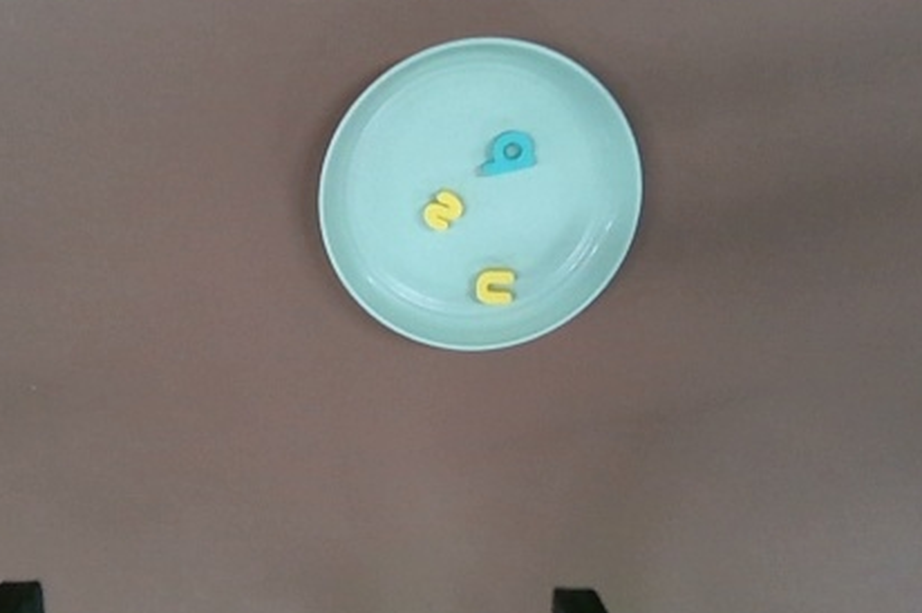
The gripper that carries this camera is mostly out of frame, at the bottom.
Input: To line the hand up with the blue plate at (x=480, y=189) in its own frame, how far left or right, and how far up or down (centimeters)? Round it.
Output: 9 centimeters right / 8 centimeters up.
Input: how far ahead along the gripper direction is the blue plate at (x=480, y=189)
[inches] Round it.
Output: 16 inches.
